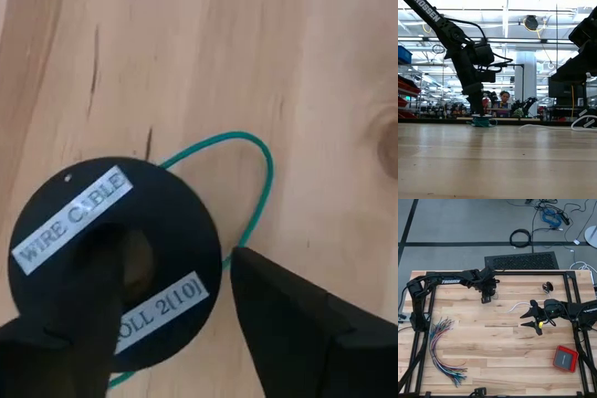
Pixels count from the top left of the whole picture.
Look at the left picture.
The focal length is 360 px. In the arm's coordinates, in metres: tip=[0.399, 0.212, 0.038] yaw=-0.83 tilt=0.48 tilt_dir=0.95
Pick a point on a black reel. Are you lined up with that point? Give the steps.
Black reel: at (175, 216)
Where the gripper would land: (183, 264)
Error right in the picture ≈ -0.001 m
Error up in the picture ≈ 0.015 m
Picture right, in the arm's axes = (cos(yaw), sin(yaw)) = (cos(-0.83), sin(-0.83)) = (0.675, -0.738)
Picture up, in the arm's axes = (-sin(yaw), cos(yaw)) = (0.738, 0.675)
Move = error right × picture right + error up × picture up = -0.001 × (0.675, -0.738) + 0.015 × (0.738, 0.675) = (0.010, 0.011) m
New position = tip + move = (0.399, 0.212) + (0.010, 0.011) = (0.409, 0.223) m
Length of the move = √(0.010² + 0.011²) = 0.015 m
Lined up (within 0.02 m)? 0.015 < 0.02, so yes
